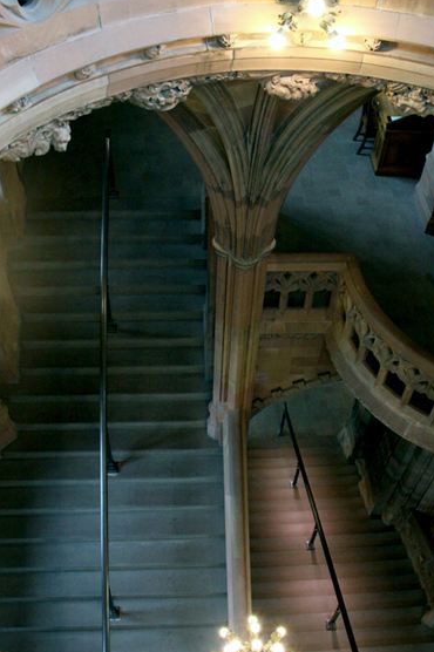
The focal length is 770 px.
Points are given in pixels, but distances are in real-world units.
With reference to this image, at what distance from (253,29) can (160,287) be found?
4.69m

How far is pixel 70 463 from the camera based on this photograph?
7258mm

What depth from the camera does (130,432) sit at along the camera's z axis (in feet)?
24.7

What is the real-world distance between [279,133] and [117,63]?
2.05m

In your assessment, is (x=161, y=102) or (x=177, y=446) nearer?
(x=161, y=102)

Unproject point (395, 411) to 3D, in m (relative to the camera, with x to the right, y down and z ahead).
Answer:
(1.57, 0.75, 6.73)

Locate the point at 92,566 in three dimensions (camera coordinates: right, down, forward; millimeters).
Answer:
(-1111, 2145, 6872)

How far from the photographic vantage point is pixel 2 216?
292 inches

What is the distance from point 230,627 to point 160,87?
470 centimetres

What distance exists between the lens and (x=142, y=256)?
799 cm

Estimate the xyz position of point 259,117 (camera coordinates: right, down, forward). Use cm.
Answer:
(28, -137, 507)

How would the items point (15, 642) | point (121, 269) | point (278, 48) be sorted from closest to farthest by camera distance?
point (278, 48) → point (15, 642) → point (121, 269)

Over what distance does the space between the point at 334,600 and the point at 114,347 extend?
12.3 feet

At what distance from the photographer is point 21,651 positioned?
6.61 m

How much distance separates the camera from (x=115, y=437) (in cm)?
752

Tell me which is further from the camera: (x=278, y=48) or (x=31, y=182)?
(x=31, y=182)

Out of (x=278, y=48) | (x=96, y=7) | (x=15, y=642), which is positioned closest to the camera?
(x=96, y=7)

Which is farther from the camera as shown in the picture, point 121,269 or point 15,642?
point 121,269

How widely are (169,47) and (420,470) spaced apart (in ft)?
22.1

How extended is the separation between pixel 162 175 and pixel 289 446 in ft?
14.4

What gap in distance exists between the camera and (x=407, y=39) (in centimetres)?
343

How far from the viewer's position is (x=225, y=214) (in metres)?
5.98

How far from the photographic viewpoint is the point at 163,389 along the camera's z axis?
25.3ft
